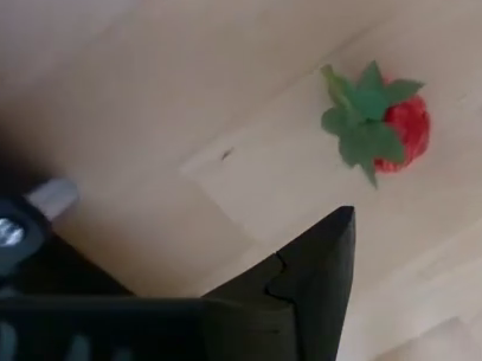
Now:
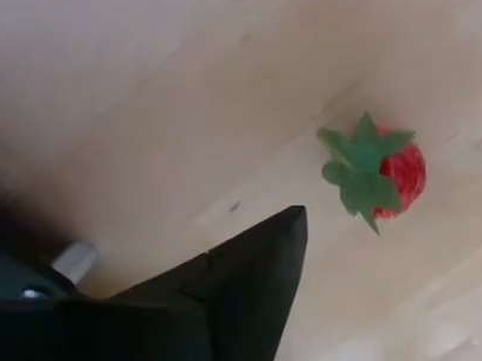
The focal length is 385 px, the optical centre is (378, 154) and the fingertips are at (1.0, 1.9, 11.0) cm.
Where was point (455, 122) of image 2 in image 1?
[464, 81]
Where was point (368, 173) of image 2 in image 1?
[371, 121]
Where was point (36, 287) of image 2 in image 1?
[12, 217]
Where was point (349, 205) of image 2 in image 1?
[348, 157]
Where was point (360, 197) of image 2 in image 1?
[360, 149]
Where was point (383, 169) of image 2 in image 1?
[387, 117]
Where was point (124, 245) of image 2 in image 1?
[106, 190]
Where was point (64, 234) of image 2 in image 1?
[42, 173]
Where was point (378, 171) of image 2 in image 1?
[382, 118]
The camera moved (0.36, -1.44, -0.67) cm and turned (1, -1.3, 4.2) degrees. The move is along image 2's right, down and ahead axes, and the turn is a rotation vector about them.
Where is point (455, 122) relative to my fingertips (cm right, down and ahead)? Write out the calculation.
In image 1: (464, 81)
Lens distortion: small
With the camera's turn undone = (464, 81) rotated by (-1, 1.3, -4.2) degrees = (468, 81)
Parallax in y = 81 - 122 = -41 px
Pixels from centre = 81 - 154 = -73 px
Depth = (focal length * move down - pixels from centre * move ahead) / parallax = (385 * (-1.44) - (-73) * (-0.67)) / (-41) = (-554.4 - 48.91) / (-41) = -603.31 / (-41) = 14.7 cm
Right of the camera = (x - centre x) * depth / focal length = (455 - 378) * 14.7 / 385 = 2.9 cm
Down from the camera = (y - centre y) * depth / focal length = (122 - 154) * 14.7 / 385 = -1.2 cm
Offset = (right, down, depth) - fingertips = (2.9, -1.2, 14.7) - (1.0, 1.9, 11.0) = (1.9, -3.1, 3.7) cm
Between the fingers? no
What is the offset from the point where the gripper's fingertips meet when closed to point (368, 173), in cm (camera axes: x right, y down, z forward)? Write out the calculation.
In image 1: (371, 121)
Lens distortion: small
With the camera's turn undone = (371, 121) rotated by (-1, 1.3, -4.2) degrees = (378, 128)
Parallax in y = 128 - 173 = -45 px
Pixels from centre = 128 - 154 = -26 px
Depth = (focal length * move down - pixels from centre * move ahead) / parallax = (385 * (-1.44) - (-26) * (-0.67)) / (-45) = (-554.4 - 17.42) / (-45) = -571.82 / (-45) = 12.7 cm
Right of the camera = (x - centre x) * depth / focal length = (368 - 378) * 12.7 / 385 = -0.3 cm
Down from the camera = (y - centre y) * depth / focal length = (173 - 154) * 12.7 / 385 = 0.6 cm
Offset = (right, down, depth) - fingertips = (-0.3, 0.6, 12.7) - (1.0, 1.9, 11.0) = (-1.3, -1.3, 1.7) cm
Between the fingers? no
